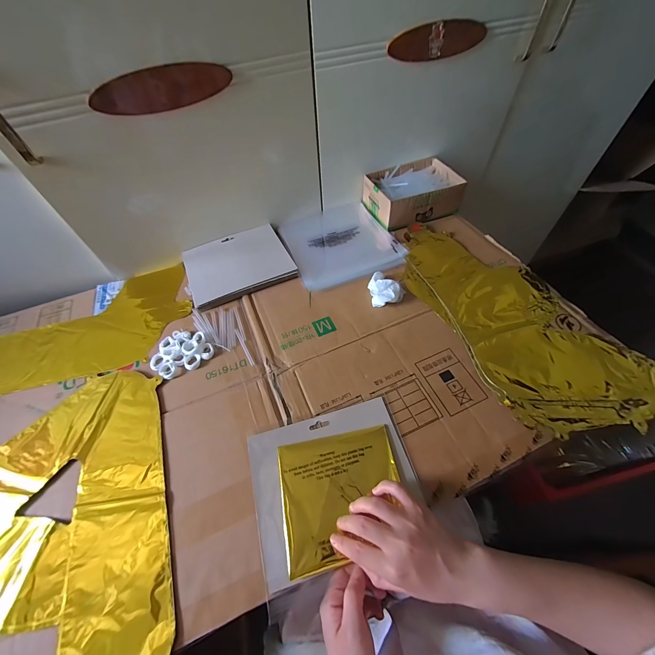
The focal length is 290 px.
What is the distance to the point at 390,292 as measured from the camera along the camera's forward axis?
505 mm

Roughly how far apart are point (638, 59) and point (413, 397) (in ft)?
3.76

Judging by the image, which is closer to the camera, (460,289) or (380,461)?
(380,461)

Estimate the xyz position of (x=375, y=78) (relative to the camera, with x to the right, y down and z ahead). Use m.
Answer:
(0.103, -0.538, 0.635)

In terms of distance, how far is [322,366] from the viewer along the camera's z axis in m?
0.46

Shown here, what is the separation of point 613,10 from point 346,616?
1.45 m

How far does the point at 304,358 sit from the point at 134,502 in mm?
280

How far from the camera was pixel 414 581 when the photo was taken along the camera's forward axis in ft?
0.89

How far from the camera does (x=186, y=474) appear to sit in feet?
1.23

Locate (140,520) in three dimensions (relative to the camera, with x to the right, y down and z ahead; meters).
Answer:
(-0.221, 0.228, 0.348)

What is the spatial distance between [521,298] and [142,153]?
747 mm

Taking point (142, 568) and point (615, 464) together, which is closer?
point (142, 568)

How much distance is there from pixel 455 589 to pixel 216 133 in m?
0.79

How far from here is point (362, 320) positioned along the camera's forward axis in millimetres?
506

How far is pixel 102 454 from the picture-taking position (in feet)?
1.29

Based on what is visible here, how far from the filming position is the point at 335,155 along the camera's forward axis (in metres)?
0.68

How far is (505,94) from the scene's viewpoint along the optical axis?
0.65 meters

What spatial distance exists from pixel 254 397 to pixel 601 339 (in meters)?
0.56

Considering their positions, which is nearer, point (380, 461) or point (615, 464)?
point (380, 461)

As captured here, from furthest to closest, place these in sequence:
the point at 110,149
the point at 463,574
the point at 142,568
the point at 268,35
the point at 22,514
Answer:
1. the point at 268,35
2. the point at 110,149
3. the point at 22,514
4. the point at 142,568
5. the point at 463,574

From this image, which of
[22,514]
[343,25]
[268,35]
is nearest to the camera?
[22,514]

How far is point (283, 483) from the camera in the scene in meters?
0.36

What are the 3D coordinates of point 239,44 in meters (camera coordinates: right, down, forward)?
(-0.295, -0.952, 0.989)
